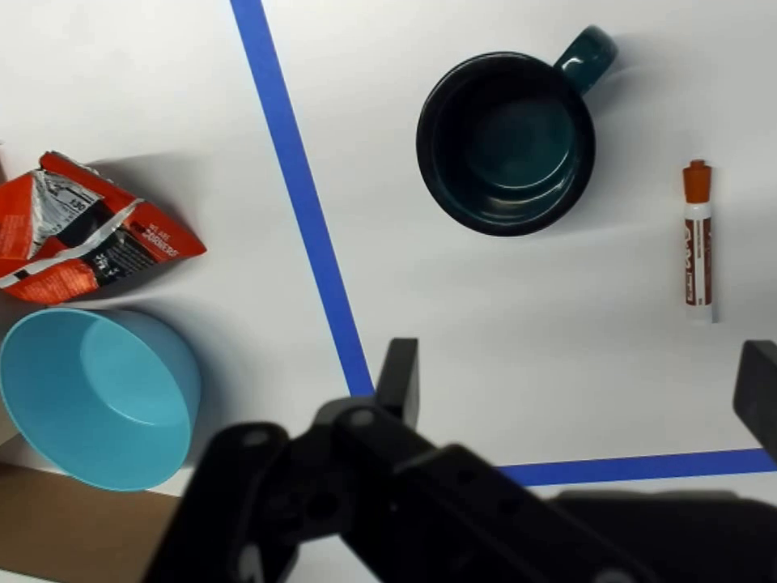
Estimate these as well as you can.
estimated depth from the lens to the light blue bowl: 577 mm.
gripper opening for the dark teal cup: 100 mm.
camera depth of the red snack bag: 440 mm.
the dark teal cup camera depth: 422 mm.
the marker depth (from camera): 423 mm.
